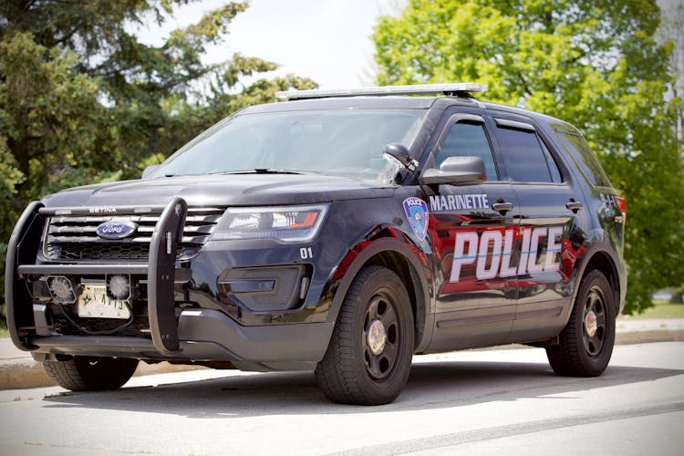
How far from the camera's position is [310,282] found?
618 cm

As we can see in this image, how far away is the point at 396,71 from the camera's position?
37.7m

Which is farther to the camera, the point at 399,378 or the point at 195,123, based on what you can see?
the point at 195,123

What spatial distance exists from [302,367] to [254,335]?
379mm

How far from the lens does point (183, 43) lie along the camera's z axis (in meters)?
27.0

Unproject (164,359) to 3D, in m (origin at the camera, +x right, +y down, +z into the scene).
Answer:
(-1.01, 0.75, 6.35)

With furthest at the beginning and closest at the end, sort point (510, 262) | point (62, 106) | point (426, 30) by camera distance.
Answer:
1. point (426, 30)
2. point (62, 106)
3. point (510, 262)

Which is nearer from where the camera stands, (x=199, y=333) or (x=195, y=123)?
(x=199, y=333)

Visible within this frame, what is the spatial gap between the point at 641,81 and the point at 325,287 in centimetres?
2979

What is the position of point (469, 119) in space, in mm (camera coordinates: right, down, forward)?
(917, -786, 8039)

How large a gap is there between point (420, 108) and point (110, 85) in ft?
61.0

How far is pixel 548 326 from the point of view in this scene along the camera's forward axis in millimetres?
8633

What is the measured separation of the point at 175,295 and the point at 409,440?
1534 millimetres

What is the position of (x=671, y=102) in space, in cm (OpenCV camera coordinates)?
(1032, -393, 3491)

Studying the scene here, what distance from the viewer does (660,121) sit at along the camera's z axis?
112 feet

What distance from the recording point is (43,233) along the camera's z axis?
22.1 ft

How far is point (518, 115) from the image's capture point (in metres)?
8.92

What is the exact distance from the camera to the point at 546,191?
28.5 ft

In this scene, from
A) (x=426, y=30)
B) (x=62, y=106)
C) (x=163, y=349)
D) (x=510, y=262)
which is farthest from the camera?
(x=426, y=30)

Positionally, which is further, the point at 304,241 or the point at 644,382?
the point at 644,382

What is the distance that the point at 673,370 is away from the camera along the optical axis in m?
9.78

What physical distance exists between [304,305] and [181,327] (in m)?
0.68

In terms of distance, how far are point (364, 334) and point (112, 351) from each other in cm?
146
